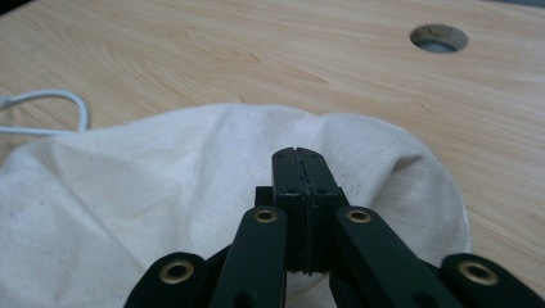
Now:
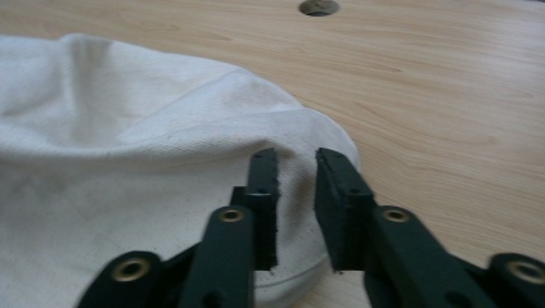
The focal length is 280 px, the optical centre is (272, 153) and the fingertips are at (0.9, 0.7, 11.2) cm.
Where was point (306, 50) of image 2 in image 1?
[434, 110]
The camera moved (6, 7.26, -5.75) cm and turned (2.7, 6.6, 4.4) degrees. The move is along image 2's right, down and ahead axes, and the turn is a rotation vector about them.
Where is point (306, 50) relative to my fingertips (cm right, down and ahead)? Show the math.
Match in image 1: (434, 110)
Lens distortion: small
Without the rotation = (434, 110) rotated by (-2.7, -6.6, -4.4) degrees = (390, 115)
Parallax in x = 390 - 306 = 84 px
Pixels from centre = 390 - 272 = 118 px
Depth = (focal length * move right - pixels from centre * move ahead) / parallax = (280 * 6 - 118 * (-5.75)) / 84 = (1680 - (-678.5)) / 84 = 2358.5 / 84 = 28.1 cm
Right of the camera = (x - centre x) * depth / focal length = (306 - 272) * 28.1 / 280 = 3.4 cm
Down from the camera = (y - centre y) * depth / focal length = (50 - 153) * 28.1 / 280 = -10.3 cm
From the fingertips = (right, down, depth) - fingertips = (3.4, -10.3, 28.1) - (0.9, 0.7, 11.2) = (2.5, -11.0, 16.9) cm
Between the fingers? no
